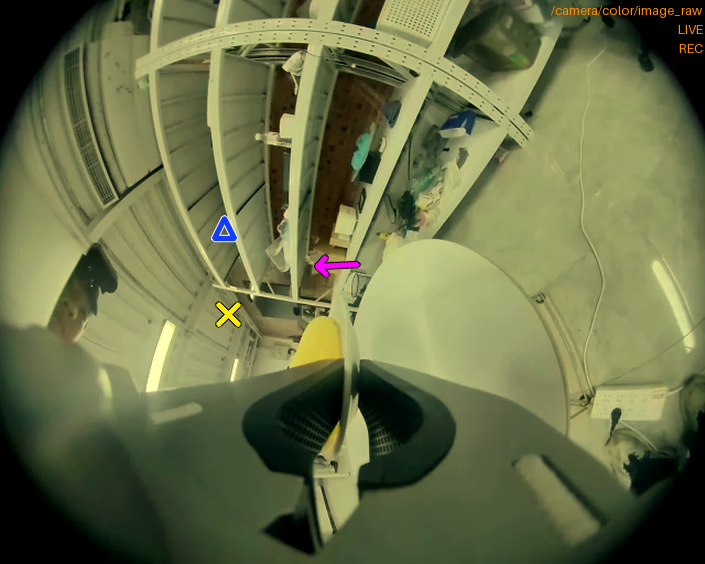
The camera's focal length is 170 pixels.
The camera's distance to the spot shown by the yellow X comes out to 3.20 m.
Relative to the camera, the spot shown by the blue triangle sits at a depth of 1.35 m.
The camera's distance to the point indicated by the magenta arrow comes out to 1.28 m.
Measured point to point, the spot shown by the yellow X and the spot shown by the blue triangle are 2.75 m apart.
